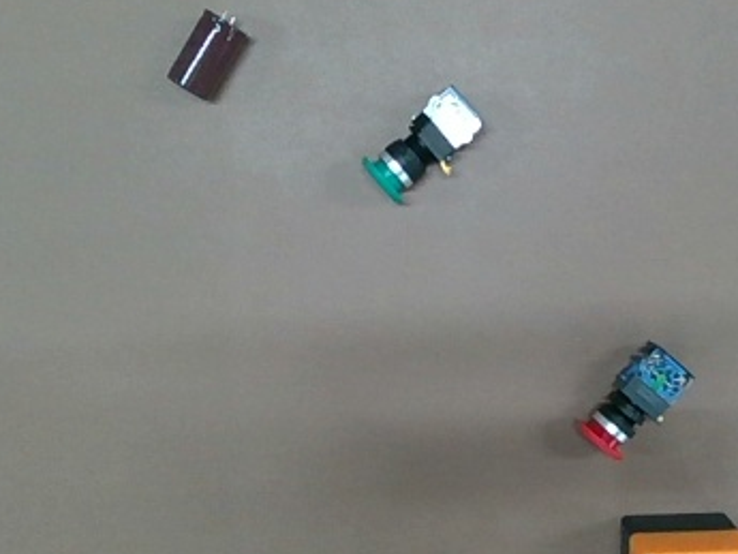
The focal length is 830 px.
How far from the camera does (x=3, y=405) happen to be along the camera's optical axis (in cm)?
61.1

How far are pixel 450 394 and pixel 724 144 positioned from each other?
25.3 cm

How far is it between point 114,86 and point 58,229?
10.6 cm

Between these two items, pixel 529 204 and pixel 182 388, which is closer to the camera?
pixel 529 204

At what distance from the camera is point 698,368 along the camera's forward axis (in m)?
0.556

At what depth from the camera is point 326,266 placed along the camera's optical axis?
57.5cm

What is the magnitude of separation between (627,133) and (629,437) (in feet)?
0.670

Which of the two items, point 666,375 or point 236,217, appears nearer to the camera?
point 666,375

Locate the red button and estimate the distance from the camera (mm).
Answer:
(636,401), 535 mm

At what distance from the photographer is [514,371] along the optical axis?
0.570 meters

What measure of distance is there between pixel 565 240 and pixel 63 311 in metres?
0.352

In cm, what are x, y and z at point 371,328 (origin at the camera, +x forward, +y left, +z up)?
(57.7, -0.3, -3.5)

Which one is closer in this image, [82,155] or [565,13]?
[565,13]

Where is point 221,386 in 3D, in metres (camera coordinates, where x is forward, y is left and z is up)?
(0.593, 0.102, -0.077)

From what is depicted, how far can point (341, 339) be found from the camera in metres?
0.580

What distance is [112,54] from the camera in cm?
57.4

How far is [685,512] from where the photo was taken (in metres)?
0.568

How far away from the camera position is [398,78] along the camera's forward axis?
0.555 meters
